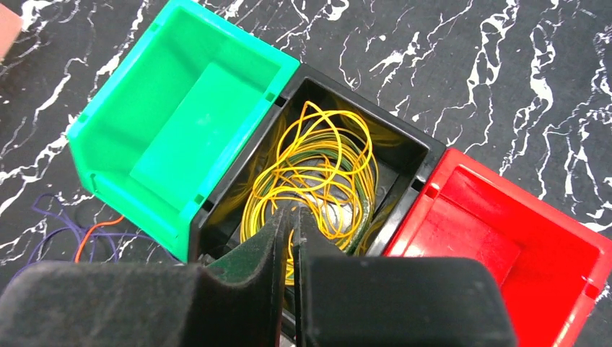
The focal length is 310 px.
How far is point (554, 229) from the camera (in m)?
0.20
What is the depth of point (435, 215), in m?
0.28
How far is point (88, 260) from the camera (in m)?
0.29
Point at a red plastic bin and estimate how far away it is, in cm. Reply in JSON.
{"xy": [477, 220], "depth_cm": 27.2}
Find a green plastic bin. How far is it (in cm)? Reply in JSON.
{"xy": [162, 129], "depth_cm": 30.9}
